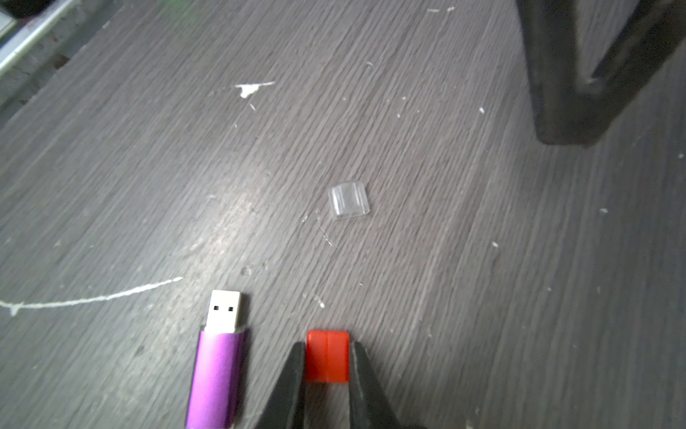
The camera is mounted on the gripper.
Distance of the red cap located at (327, 362) from the lens? Use a full sentence.
From where the picture was taken, the red cap located at (327, 362) is about 9.1 cm away.

How distant is the spot at pixel (119, 145) from the red cap located at (327, 362)? Use a full sentence.
The 3D distance between the red cap located at (327, 362) and the spot at pixel (119, 145) comes to 14.3 cm.

Which sits closer to the camera, the spot at pixel (154, 39) or the spot at pixel (320, 197), in this frame? Use a full sentence.
Of the spot at pixel (154, 39) and the spot at pixel (320, 197), the camera is closer to the spot at pixel (320, 197).

Which one is closer up, the spot at pixel (362, 302) or the spot at pixel (434, 74)? Use a full sentence.
Out of the spot at pixel (362, 302) and the spot at pixel (434, 74), closest to the camera is the spot at pixel (362, 302).

How far away does the spot at pixel (374, 115) sit from the point where this was shot? Tell me briefly.
The depth of the spot at pixel (374, 115) is 12.9 cm.

How far are the spot at pixel (320, 197) and the spot at pixel (374, 115) from each other? Use a full sentence.
Measured point to point, the spot at pixel (320, 197) and the spot at pixel (374, 115) are 5.2 cm apart.

please estimate depth for the spot at pixel (254, 127)
Use a full sentence.
Seen from the camera, the spot at pixel (254, 127) lies at a depth of 12.7 cm.

